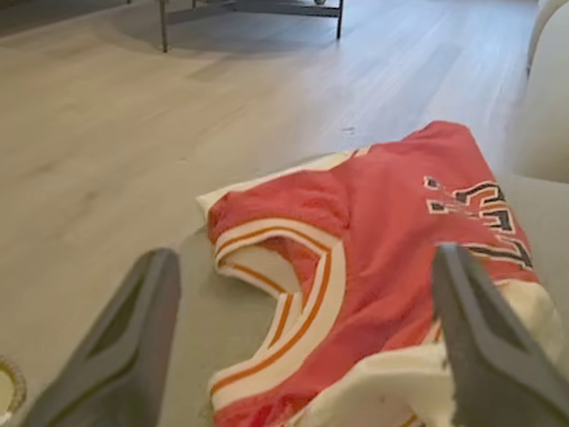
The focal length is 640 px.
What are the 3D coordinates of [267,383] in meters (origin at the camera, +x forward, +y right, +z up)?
(0.293, -0.007, -0.077)

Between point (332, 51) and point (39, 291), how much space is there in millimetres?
1605

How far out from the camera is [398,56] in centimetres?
233.5

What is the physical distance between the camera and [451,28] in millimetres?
2831

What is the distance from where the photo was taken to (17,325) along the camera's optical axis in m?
0.96

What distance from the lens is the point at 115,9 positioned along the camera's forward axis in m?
2.79

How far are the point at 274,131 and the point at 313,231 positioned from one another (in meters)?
1.29

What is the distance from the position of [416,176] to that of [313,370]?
16.3 centimetres

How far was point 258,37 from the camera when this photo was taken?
2.46m

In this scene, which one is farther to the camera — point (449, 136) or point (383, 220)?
point (449, 136)

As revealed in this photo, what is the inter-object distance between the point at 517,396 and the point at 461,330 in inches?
0.62

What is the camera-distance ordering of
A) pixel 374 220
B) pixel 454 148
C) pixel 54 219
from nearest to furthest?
pixel 374 220
pixel 454 148
pixel 54 219

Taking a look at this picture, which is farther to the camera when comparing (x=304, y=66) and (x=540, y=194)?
(x=304, y=66)

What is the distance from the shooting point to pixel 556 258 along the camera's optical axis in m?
0.40

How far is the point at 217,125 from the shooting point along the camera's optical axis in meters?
1.66

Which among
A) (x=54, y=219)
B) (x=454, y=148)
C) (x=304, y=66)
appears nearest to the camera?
(x=454, y=148)

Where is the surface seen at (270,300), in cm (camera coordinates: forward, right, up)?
(36.7, -0.8, -5.0)

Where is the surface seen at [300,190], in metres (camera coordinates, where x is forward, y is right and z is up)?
(0.404, 0.011, 0.015)

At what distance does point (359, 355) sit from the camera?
0.989 feet

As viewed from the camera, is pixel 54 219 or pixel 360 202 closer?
pixel 360 202

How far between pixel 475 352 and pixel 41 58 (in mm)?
2246

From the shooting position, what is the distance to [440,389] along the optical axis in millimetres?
250

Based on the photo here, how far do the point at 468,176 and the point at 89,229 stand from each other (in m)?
0.91
